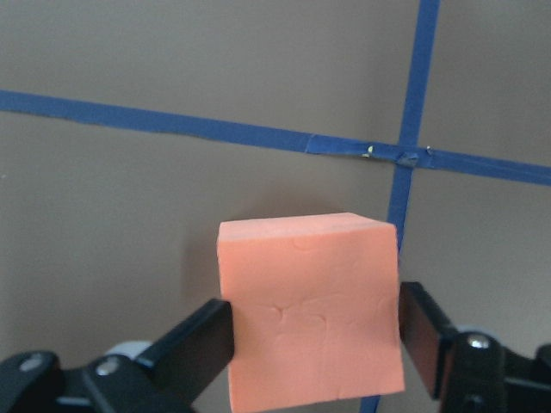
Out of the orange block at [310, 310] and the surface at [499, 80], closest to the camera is the orange block at [310, 310].
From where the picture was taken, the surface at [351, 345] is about 5.6 in away.
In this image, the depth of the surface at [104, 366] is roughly 3.9 in.
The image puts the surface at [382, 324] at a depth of 5.7 in.
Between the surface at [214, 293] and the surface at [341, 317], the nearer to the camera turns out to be the surface at [341, 317].
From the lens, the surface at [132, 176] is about 7.3 in away.
